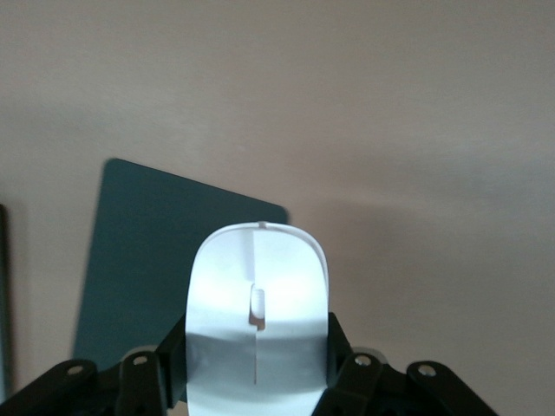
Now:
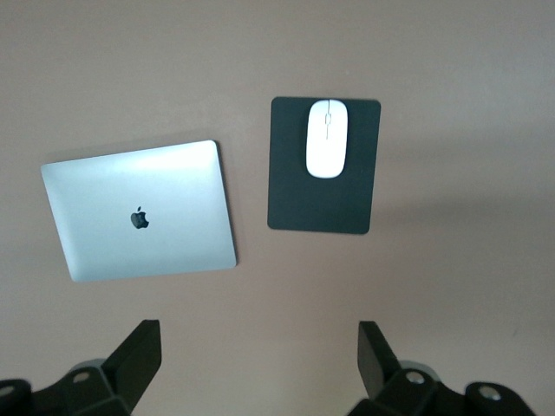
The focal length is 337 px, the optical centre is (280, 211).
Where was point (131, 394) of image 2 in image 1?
on the gripper
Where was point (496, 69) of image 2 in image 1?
[499, 210]
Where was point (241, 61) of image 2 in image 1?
[61, 79]
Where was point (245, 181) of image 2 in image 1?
[43, 283]
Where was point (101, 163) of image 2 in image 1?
out of view
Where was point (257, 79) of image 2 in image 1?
[85, 118]
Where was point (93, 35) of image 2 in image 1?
out of view
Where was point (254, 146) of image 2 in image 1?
[65, 230]
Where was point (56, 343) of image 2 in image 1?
out of view
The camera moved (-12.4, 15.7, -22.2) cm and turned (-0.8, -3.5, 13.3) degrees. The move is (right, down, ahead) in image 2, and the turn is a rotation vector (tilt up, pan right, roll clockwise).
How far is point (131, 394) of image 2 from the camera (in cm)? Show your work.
Same point in image 1: it moves with the camera, so can't triangulate
Depth ~ 12.3 cm
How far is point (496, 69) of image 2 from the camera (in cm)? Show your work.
Same point in image 1: (499, 210)
Lens distortion: small
Corrected for the turn = (499, 210) rotated by (0.8, 3.5, -13.3) degrees = (523, 150)
Shift in y = 150 - 69 = 81 px
Pixels from centre = 150 - 211 = -61 px
Depth = (focal length * move down - pixels from centre * move ahead) / shift = (337 * 15.7 - (-61) * (-22.2)) / 81 = (5290.9 - 1354.2) / 81 = 3936.7 / 81 = 48.6 cm
